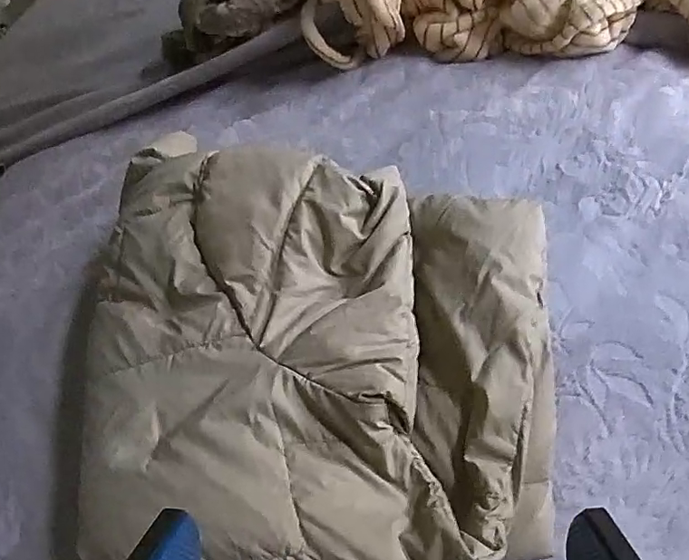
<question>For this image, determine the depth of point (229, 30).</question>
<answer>Roughly 65.8 cm from the viewpoint.</answer>
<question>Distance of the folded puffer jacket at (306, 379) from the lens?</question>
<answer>Roughly 28.1 cm.</answer>
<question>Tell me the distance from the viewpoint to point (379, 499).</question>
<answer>Looks like 23.9 cm.</answer>
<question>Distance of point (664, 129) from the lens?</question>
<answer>It's roughly 46.1 cm from the lens.</answer>
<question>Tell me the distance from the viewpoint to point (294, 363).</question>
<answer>Roughly 28.6 cm.</answer>
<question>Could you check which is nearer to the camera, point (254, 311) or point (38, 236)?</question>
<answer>Point (254, 311), it seems.</answer>
